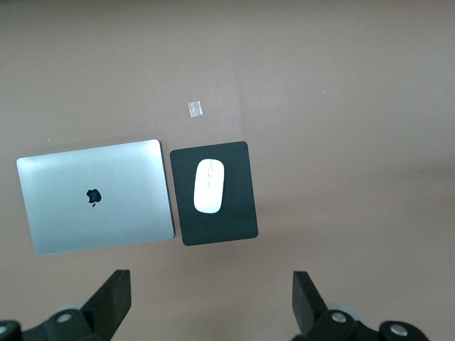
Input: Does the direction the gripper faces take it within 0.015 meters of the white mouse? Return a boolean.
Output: False
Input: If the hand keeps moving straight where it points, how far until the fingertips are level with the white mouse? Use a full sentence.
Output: Moving straight along its axis, the tool tip reaches the level of the white mouse after 0.405 meters.
